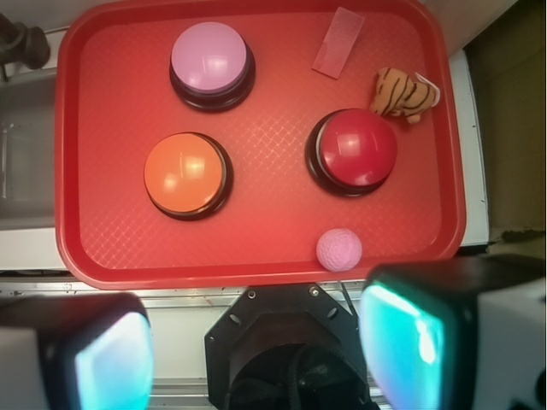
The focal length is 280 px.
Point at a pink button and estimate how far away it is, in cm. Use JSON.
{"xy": [211, 60], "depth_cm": 25.9}
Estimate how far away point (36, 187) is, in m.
0.285
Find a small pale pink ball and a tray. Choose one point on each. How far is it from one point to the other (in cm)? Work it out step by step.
Small pale pink ball: at (339, 249), depth ≈ 25.2 cm
Tray: at (257, 257), depth ≈ 28.6 cm
Offset in the image plane ≈ 7.5 cm
Depth offset = 28.6 - 25.2 = 3.4 cm
Distance = √(offset in the image plane² + depth offset²) = √(7.5² + 3.4²) = 8.2 cm
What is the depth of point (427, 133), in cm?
29.6
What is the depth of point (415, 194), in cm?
29.3
